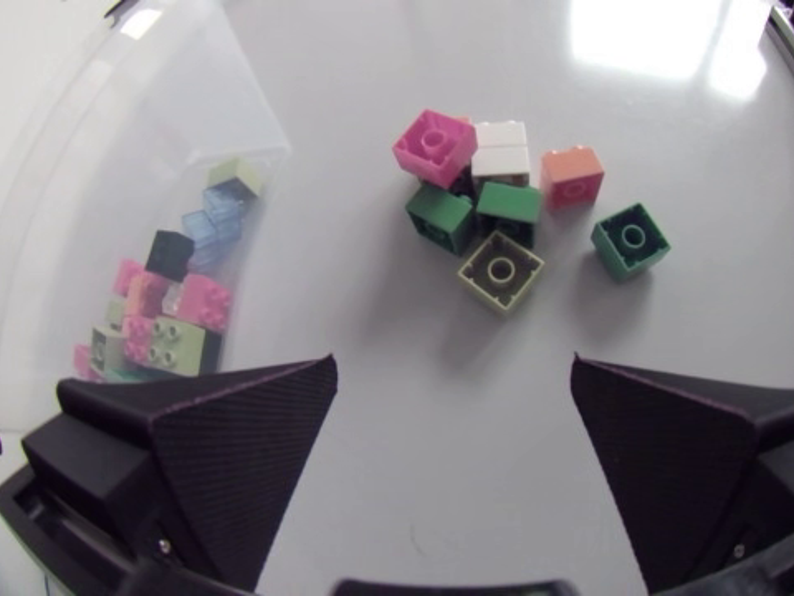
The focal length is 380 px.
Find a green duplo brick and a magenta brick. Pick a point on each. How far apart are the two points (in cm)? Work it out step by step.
Green duplo brick: at (440, 212), depth: about 19.2 cm
Magenta brick: at (437, 146), depth: about 18.2 cm
Difference in the image plane: about 3.3 cm
Depth difference = 19.2 - 18.2 = 1.0 cm
Total distance = sqrt(difference in the image plane^2 + depth difference^2) = sqrt(3.3^2 + 1.0^2) = 3.4 cm
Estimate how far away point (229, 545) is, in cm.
4.5
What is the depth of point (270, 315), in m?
0.221
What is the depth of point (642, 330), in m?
0.183
